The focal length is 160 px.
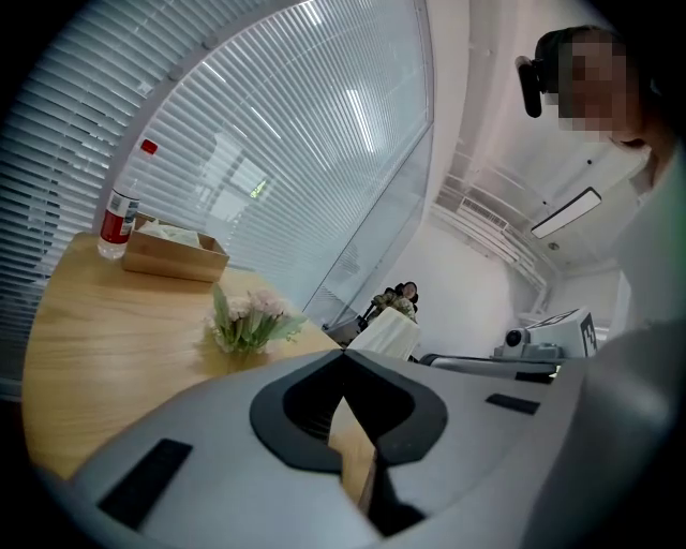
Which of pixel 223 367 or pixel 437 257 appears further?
pixel 437 257

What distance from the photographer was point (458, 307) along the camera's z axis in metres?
2.808

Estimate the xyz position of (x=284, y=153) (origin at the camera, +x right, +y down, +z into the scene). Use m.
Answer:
(-0.187, -0.388, 0.443)

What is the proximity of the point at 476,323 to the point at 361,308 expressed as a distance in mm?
2387

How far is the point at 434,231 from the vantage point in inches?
126.55

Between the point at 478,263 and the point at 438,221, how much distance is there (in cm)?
125.9

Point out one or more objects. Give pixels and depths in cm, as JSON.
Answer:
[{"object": "flowers", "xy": [249, 317], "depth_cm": 21.9}]

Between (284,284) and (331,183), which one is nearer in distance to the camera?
(331,183)

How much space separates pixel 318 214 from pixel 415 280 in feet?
9.593

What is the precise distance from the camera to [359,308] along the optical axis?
286.9cm

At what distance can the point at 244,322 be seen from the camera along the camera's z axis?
218 mm

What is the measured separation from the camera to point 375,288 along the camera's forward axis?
3045mm

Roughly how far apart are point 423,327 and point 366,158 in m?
3.168

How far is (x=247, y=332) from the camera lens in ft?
0.706

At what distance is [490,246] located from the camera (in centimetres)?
258.8

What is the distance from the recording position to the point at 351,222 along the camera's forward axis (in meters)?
1.011

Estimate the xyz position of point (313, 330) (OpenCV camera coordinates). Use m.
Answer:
(-0.089, 0.184, 0.486)

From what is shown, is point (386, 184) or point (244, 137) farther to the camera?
point (386, 184)
